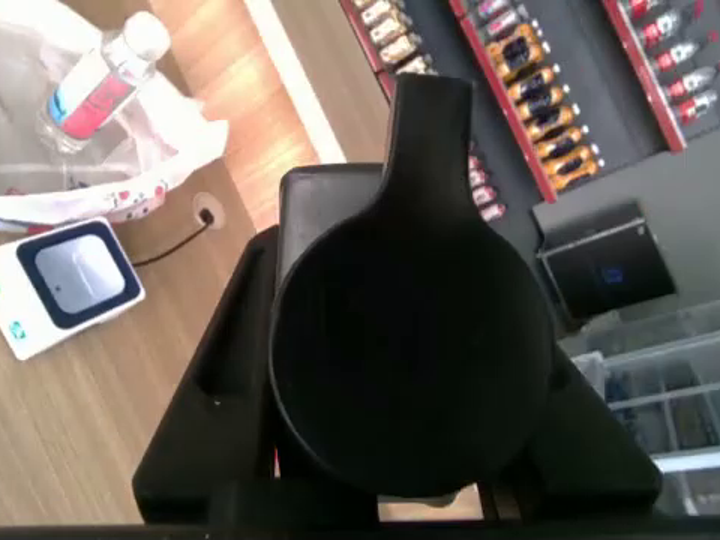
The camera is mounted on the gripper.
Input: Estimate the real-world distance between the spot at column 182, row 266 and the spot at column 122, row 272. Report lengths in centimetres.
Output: 8.8cm
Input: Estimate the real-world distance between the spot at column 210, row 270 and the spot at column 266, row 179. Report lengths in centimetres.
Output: 13.0cm
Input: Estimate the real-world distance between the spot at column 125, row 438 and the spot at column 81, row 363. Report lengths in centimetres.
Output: 8.1cm
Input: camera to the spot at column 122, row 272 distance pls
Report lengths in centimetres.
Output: 46.8cm
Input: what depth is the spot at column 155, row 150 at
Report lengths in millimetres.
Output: 578mm
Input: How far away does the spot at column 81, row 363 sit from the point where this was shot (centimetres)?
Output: 42.4cm
